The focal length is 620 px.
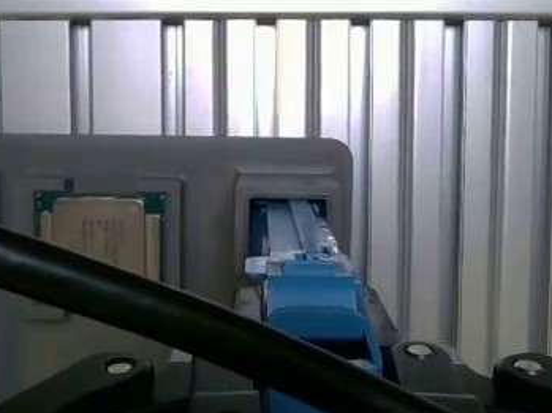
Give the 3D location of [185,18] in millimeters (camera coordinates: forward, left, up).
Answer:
(257, 38, 80)

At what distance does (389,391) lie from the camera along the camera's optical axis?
8.6 cm

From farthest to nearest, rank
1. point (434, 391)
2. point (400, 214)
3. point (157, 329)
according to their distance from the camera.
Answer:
point (400, 214), point (434, 391), point (157, 329)

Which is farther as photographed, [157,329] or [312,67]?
[312,67]

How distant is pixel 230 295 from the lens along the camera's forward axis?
261 mm

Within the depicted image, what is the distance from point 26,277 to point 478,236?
23.4 cm

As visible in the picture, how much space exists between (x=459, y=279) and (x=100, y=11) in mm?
192

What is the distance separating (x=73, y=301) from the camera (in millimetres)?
75

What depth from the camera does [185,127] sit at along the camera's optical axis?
0.262m

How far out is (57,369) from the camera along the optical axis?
10.50 inches

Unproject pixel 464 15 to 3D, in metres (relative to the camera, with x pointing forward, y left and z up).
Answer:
(0.260, -0.080, 0.082)

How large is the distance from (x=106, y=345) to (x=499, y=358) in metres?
0.170

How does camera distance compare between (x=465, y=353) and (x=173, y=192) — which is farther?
(x=465, y=353)

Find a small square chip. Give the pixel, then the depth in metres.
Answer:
(105, 231), 0.247 metres

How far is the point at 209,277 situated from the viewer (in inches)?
10.27

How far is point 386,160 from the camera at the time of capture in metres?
0.268

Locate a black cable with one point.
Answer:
(71, 284)

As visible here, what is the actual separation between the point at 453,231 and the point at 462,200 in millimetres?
15

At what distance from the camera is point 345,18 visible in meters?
0.260
